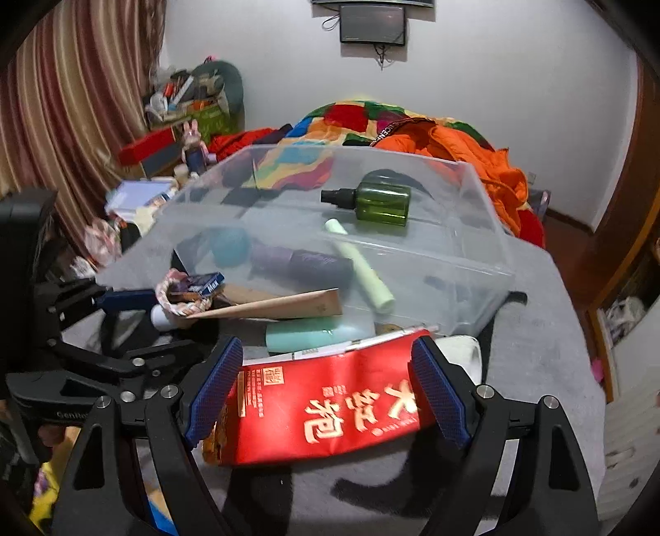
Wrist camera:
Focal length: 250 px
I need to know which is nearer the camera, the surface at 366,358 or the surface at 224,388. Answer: The surface at 224,388.
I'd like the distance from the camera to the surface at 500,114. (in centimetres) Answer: Approximately 113.2 centimetres.
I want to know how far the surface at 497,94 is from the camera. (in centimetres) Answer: Approximately 103.8 centimetres.
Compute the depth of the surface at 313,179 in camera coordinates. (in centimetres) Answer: Approximately 27.8 centimetres.
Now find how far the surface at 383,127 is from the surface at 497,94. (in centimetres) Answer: Approximately 116.4 centimetres.
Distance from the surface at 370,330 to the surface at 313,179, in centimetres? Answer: Approximately 19.0 centimetres.
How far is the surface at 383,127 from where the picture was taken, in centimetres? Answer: Approximately 73.3 centimetres.
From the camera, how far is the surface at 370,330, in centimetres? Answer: Approximately 16.1 centimetres.
